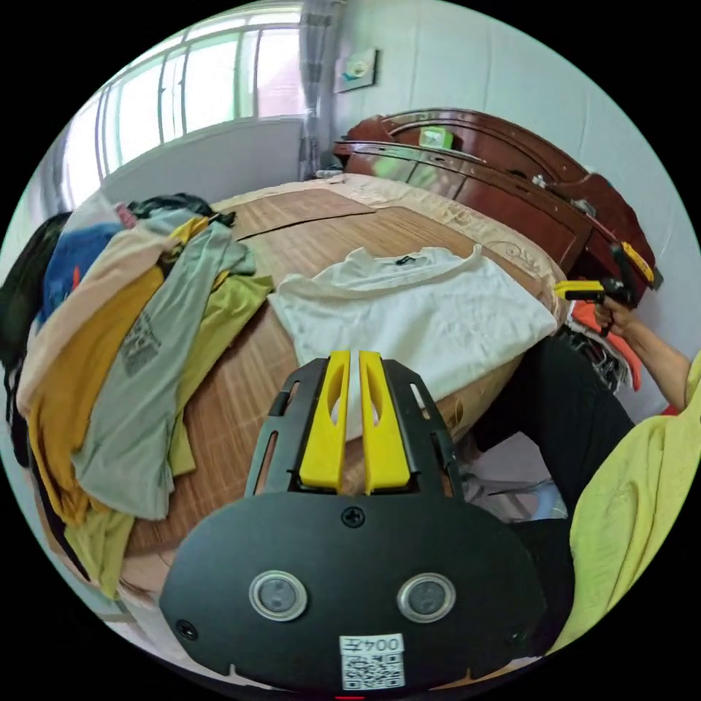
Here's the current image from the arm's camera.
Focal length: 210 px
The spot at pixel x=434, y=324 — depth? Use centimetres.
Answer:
48.0 cm
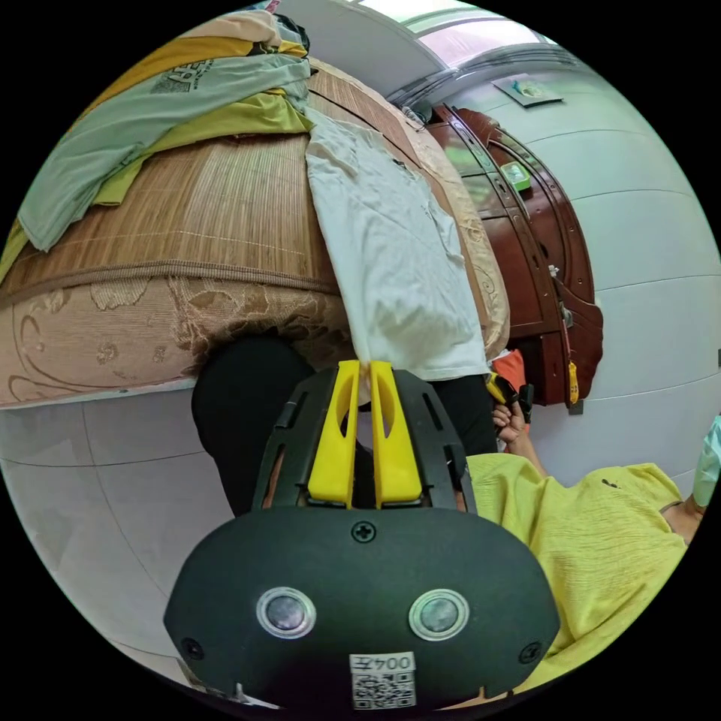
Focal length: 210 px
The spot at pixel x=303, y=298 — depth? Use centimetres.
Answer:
30.1 cm
